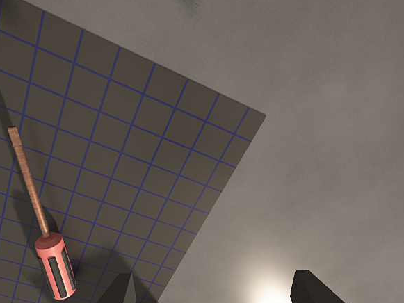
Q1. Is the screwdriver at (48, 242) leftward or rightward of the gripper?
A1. I'd say left.

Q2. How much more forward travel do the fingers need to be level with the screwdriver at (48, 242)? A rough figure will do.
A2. Close to 0.04 meters.

